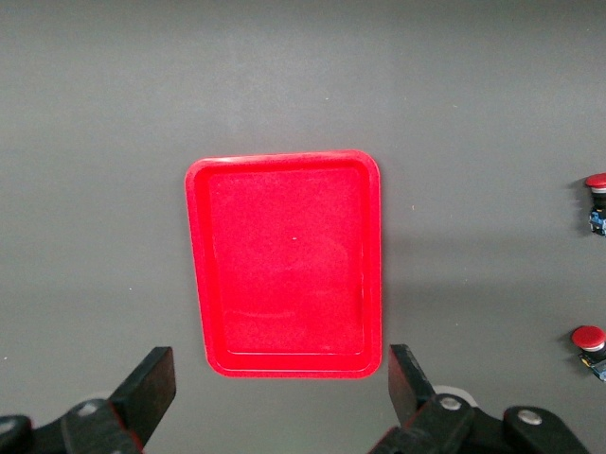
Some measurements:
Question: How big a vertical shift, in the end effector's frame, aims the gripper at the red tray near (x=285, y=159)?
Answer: 0.129 m up

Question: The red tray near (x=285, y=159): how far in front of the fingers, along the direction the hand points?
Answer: Approximately 0.341 m

